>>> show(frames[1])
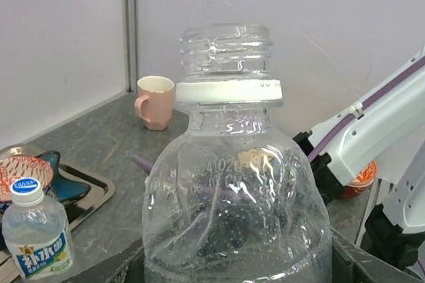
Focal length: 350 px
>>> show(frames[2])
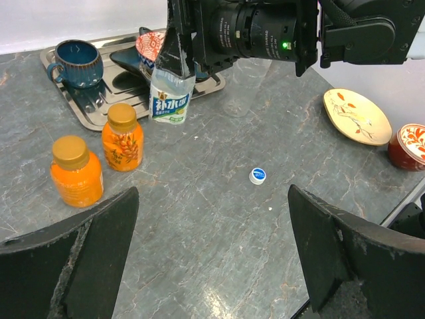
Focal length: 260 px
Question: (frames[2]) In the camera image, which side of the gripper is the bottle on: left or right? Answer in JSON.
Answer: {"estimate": "left"}

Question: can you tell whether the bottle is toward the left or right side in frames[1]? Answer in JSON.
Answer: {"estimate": "left"}

